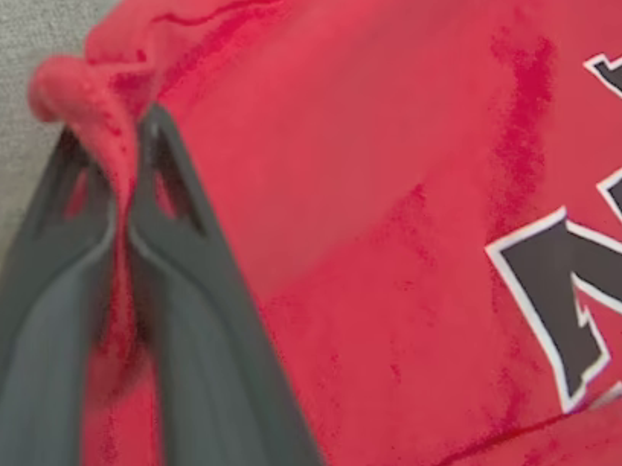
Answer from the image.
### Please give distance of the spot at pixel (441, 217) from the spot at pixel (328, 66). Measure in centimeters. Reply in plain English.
5.7 centimetres

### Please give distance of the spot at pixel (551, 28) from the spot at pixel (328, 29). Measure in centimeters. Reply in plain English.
11.0 centimetres

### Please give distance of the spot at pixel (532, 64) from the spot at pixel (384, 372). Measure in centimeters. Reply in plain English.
11.1 centimetres

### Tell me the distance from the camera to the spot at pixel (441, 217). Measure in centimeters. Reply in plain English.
It's 21.1 centimetres away.

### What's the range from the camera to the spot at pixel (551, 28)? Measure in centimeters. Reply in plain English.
Maybe 25.3 centimetres.

